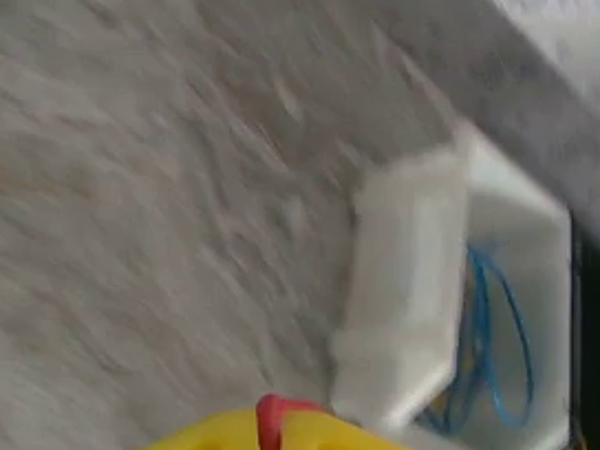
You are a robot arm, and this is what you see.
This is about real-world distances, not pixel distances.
Calculate the distance from point (56, 49) to point (73, 104). No need to be exact. Tell me briefly.
roughly 27 millimeters
dist point (429, 424) to point (157, 307)? No need to be exact. Tell me briefly.
Just about 184 millimeters.
Point (583, 206) further away than point (570, 318)?
Yes.
Of point (429, 424) and point (56, 49), which lies nearer to the camera? Tell me briefly.
Point (56, 49) is in front.
Camera-to-point (157, 307) range? No need to be exact. Tell me briefly.
I'd estimate 404 millimeters.
